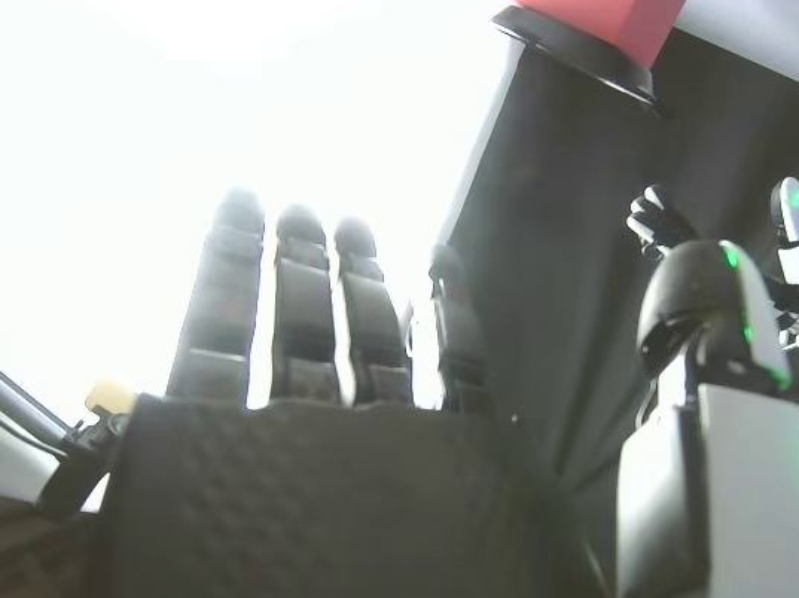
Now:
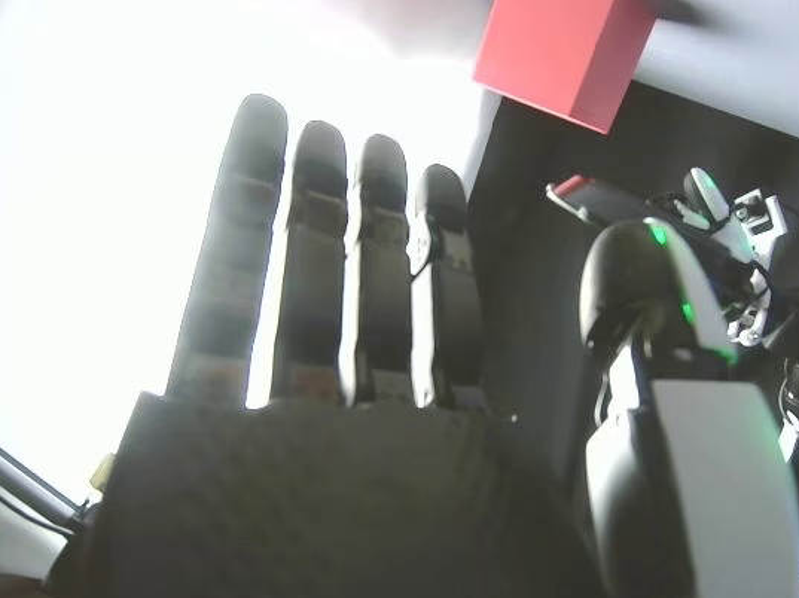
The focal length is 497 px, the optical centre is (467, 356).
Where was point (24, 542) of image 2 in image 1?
[16, 461]
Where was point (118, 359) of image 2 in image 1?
[116, 280]
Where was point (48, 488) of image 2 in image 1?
[41, 409]
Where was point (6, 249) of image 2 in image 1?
out of view
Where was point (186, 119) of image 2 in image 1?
[195, 23]
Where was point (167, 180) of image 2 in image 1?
[172, 90]
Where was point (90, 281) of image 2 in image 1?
[87, 195]
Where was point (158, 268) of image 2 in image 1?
[160, 186]
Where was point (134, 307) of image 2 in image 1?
[134, 226]
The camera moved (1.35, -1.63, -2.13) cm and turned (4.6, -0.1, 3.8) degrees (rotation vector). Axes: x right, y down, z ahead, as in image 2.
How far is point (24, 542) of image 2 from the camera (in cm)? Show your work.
In image 1: (16, 461)
Lens distortion: too large to triangulate
Depth by eye ≈ 48.8 cm
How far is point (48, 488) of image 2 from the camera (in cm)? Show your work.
In image 1: (41, 409)
Lens distortion: too large to triangulate
Depth by eye ≈ 44.1 cm
